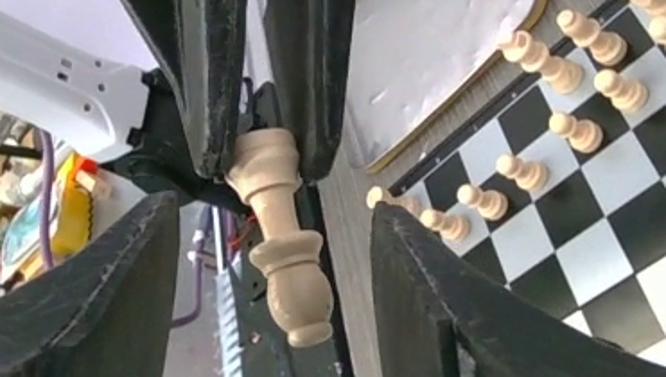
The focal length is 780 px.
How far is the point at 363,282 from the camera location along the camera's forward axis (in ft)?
1.748

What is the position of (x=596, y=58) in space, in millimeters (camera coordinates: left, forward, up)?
(-135, 404, 68)

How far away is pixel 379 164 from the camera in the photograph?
55.2 centimetres

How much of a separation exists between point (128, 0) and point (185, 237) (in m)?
0.579

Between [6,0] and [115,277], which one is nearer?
[115,277]

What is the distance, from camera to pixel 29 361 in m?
0.070

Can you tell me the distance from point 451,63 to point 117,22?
496 mm

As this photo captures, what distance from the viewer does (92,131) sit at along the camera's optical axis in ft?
1.739

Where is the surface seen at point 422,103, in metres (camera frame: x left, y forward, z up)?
(-0.061, 0.537, 0.059)

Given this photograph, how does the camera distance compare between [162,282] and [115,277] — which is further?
[162,282]

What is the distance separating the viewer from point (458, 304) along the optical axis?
0.093m

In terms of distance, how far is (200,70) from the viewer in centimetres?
15.6

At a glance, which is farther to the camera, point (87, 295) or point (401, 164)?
point (401, 164)

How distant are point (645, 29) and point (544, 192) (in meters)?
0.097

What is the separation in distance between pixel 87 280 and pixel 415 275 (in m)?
0.042

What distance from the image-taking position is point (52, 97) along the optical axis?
0.508 meters

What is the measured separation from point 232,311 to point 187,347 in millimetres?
69

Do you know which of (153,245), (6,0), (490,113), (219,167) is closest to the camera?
(153,245)

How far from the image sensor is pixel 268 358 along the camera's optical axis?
1.912 ft

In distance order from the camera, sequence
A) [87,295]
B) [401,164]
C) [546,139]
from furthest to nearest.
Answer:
[401,164] → [546,139] → [87,295]

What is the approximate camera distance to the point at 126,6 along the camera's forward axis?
0.188 metres

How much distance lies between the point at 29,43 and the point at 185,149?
0.135m

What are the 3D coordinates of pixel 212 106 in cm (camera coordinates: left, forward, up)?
(2.4, 14.9, 1.6)
